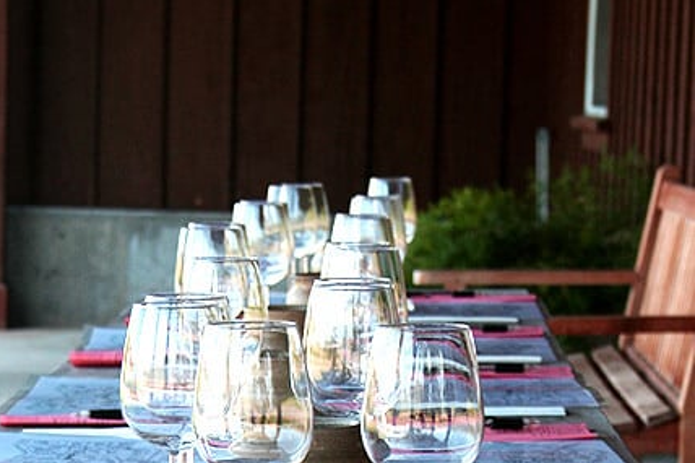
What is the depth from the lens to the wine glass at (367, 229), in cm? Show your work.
Opposite edges: (331, 228), (394, 231)
Real size across the view ≈ 10.1 cm
Size in pixels = √((394 − 331)² + (231 − 228)²) = 63 px
Focal length ≈ 2120 px
Distance = focal length × real size ÷ size in pixels = 2120 × 10.1 ÷ 63 = 339.9 cm
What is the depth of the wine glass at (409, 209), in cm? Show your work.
Opposite edges: (370, 179), (414, 237)
Real size across the view ≈ 16.1 cm
Size in pixels = √((414 − 370)² + (237 − 179)²) = 73 px
Distance = focal length × real size ÷ size in pixels = 2120 × 16.1 ÷ 73 = 467.6 cm
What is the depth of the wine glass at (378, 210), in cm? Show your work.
Opposite edges: (351, 198), (408, 247)
Real size across the view ≈ 14.8 cm
Size in pixels = √((408 − 351)² + (247 − 198)²) = 75 px
Distance = focal length × real size ÷ size in pixels = 2120 × 14.8 ÷ 75 = 418.3 cm
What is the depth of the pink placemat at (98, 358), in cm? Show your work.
Opposite edges: (67, 359), (122, 359)
Real size across the view ≈ 9.6 cm
Size in pixels = 122 − 67 = 55 px
Distance = focal length × real size ÷ size in pixels = 2120 × 9.6 ÷ 55 = 370.0 cm
